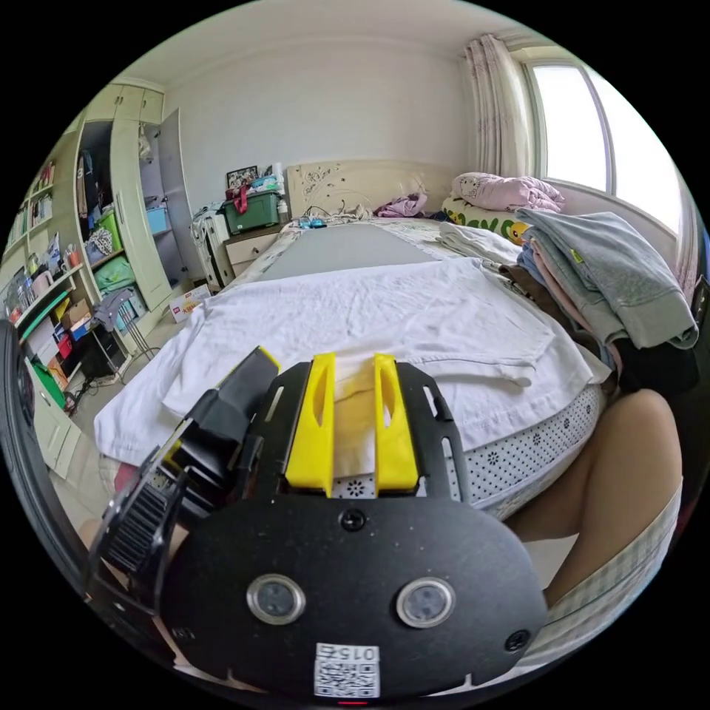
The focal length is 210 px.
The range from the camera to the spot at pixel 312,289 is 38.4cm.
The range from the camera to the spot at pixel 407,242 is 78.6cm.
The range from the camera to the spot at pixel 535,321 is 26.2cm.
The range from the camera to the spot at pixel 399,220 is 165.3cm.
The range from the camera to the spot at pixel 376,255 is 60.4cm.
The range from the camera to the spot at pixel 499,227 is 106.5cm.
